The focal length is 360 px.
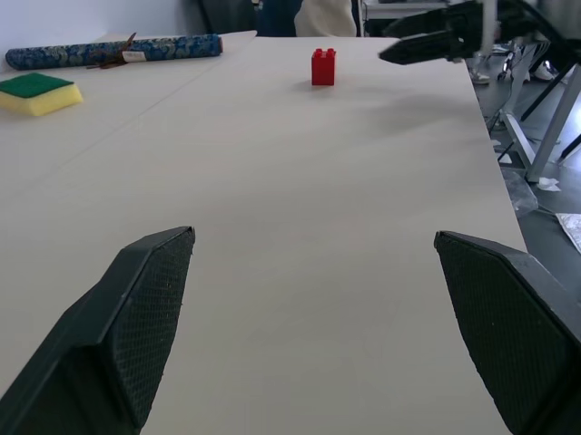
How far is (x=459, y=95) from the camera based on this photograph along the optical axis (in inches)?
16.60

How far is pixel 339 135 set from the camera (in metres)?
0.368

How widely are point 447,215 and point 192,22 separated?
102.6cm

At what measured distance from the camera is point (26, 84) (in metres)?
0.507

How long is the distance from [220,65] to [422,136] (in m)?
0.415

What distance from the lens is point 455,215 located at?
25.3cm

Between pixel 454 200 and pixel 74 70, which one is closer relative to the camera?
pixel 454 200

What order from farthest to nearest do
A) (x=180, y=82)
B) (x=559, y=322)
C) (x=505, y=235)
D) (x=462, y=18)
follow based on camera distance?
1. (x=180, y=82)
2. (x=462, y=18)
3. (x=505, y=235)
4. (x=559, y=322)

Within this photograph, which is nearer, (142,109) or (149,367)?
(149,367)

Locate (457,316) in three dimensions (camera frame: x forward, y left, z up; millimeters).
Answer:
(89, -42, -25)

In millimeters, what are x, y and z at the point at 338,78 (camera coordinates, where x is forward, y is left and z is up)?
(520, -70, 205)

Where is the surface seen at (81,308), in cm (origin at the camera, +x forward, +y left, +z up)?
(6.1, 3.6, -1.6)

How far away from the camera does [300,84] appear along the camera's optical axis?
51.3cm

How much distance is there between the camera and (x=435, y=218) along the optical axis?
0.251 meters

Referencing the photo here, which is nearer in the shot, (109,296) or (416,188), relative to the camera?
(109,296)

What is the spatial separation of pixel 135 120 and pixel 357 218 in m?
0.332

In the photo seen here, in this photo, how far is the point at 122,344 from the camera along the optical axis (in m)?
0.061

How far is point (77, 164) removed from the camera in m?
0.364

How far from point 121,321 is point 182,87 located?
0.543m

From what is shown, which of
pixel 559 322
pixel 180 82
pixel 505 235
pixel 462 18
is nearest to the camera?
pixel 559 322

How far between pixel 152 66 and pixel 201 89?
20.2cm

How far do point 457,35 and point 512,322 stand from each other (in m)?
0.396

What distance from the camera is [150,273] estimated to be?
0.235 feet
